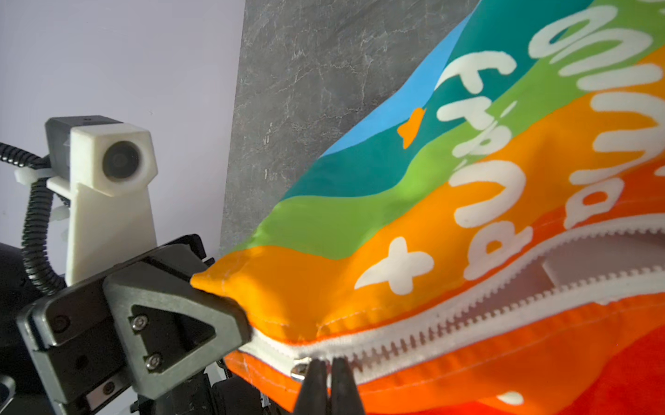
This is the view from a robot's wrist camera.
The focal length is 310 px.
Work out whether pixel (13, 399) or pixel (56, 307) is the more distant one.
pixel (13, 399)

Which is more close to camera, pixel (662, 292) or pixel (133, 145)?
pixel (662, 292)

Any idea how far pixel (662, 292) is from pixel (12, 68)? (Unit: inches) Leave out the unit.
27.6

